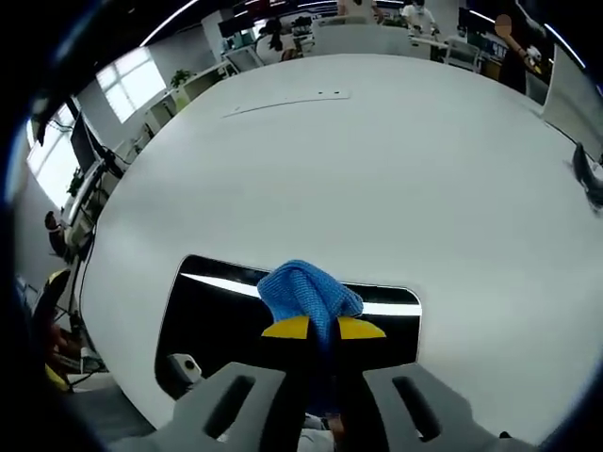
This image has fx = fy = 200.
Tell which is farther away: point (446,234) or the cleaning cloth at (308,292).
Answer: Probably point (446,234).
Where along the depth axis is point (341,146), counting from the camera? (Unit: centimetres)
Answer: Depth: 23.2 centimetres.
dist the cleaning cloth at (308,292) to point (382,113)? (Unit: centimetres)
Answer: Roughly 29.8 centimetres.
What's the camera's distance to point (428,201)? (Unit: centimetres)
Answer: It's about 17.1 centimetres away.
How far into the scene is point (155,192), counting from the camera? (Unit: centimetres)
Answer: Somewhere near 27.5 centimetres.
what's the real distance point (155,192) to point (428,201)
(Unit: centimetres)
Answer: Approximately 41.7 centimetres.
